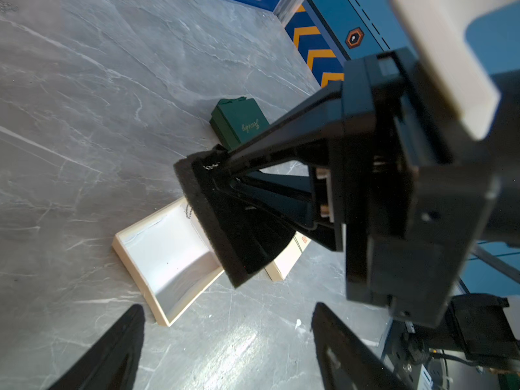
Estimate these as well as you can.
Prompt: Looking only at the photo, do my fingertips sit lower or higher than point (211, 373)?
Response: higher

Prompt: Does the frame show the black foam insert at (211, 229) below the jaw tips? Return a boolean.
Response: false

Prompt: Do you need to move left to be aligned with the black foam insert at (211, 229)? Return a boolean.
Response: true

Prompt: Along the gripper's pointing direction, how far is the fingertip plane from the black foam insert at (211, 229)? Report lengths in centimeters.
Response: 4 cm

